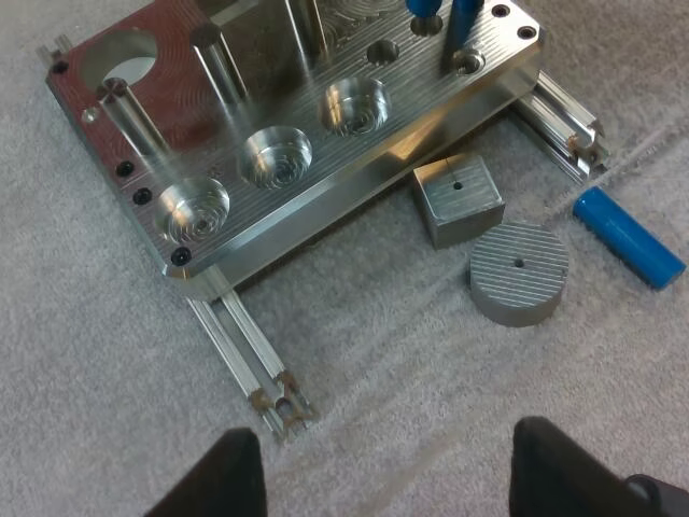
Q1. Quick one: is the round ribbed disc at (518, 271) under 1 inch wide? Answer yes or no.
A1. No.

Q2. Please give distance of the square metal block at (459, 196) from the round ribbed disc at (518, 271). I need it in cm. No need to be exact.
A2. 5 centimetres.

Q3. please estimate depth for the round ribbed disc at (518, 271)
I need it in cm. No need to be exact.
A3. 33 centimetres.

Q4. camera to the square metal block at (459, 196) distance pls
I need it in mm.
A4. 357 millimetres.

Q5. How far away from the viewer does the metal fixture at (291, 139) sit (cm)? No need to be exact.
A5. 36 centimetres.

